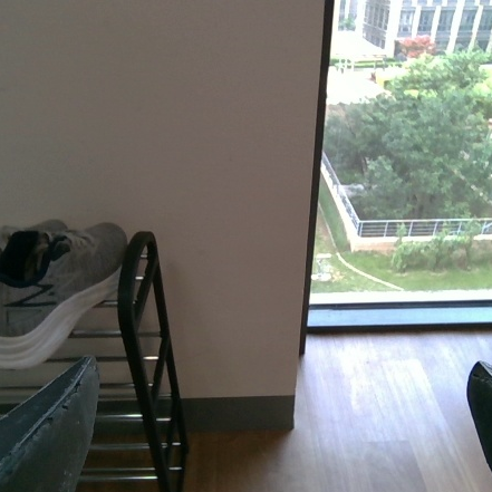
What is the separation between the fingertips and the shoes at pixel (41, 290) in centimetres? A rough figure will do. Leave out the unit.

40

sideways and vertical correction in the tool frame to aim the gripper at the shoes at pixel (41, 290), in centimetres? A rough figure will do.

21 left, 17 down

